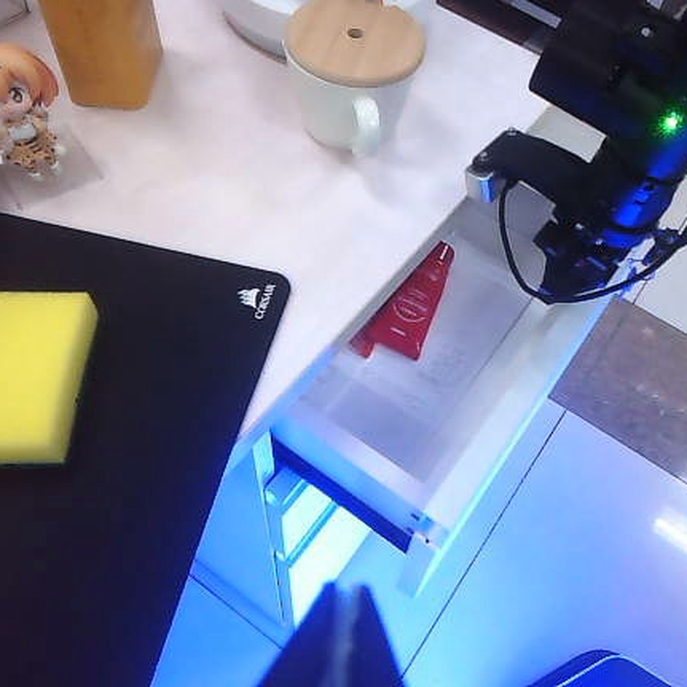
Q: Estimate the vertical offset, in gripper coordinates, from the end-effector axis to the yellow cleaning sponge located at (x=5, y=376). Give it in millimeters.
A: down 146mm
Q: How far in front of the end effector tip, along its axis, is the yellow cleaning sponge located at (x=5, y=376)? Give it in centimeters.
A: about 26.1cm
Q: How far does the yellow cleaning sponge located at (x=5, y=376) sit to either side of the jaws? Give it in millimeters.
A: left 217mm
